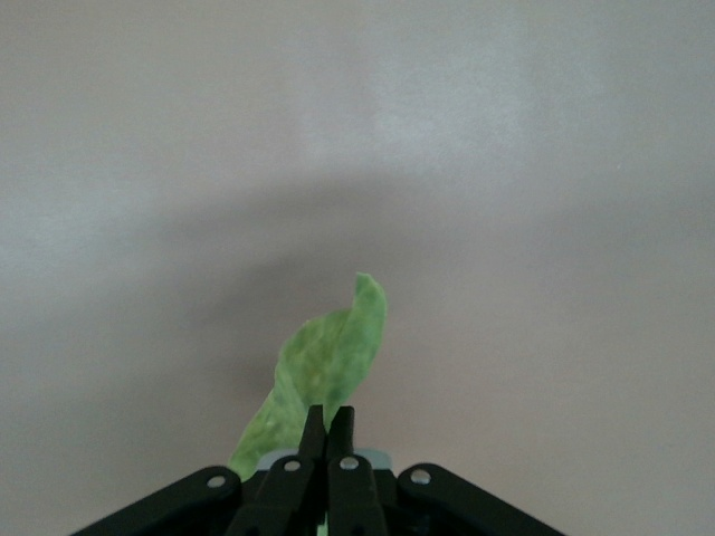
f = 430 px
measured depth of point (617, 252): 39.4 cm
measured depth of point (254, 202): 39.0 cm
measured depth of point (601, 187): 38.0 cm
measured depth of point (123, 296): 41.5 cm
